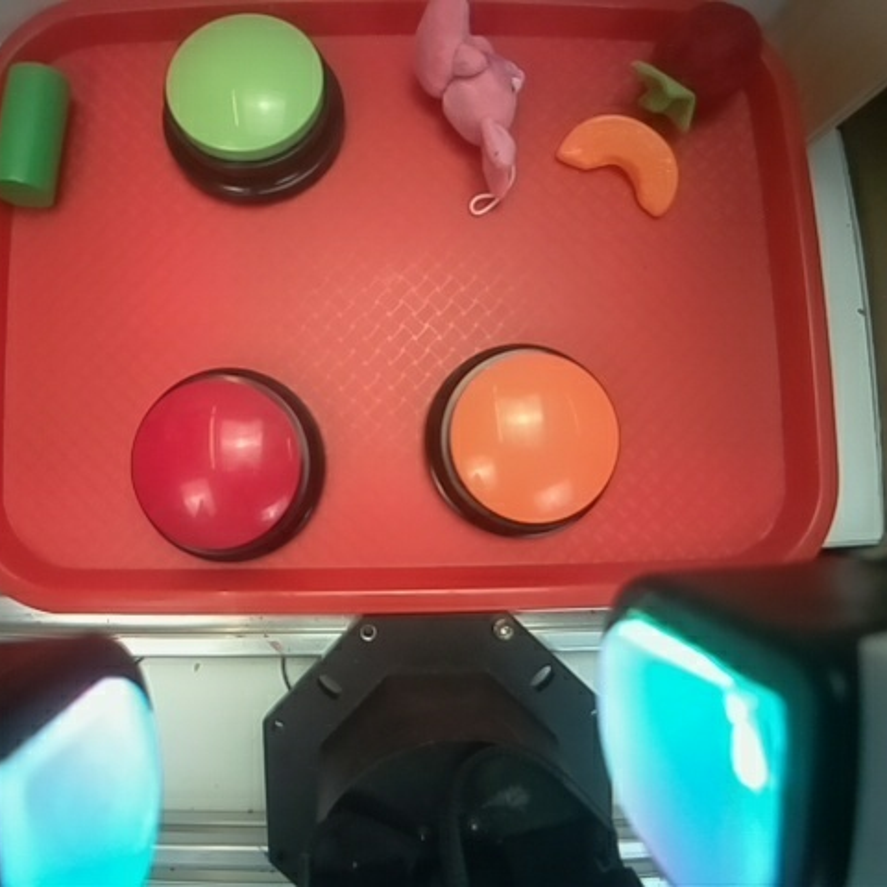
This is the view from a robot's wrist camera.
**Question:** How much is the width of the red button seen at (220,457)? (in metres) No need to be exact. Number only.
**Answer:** 0.07

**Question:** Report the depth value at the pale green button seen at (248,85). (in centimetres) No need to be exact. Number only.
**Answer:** 26

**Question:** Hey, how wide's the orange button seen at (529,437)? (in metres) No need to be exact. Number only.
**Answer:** 0.07

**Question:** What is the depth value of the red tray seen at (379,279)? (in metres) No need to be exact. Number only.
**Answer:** 0.29

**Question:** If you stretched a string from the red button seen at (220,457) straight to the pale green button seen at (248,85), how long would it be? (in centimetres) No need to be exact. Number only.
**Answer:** 16

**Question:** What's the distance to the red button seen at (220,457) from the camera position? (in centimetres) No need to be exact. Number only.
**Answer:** 24

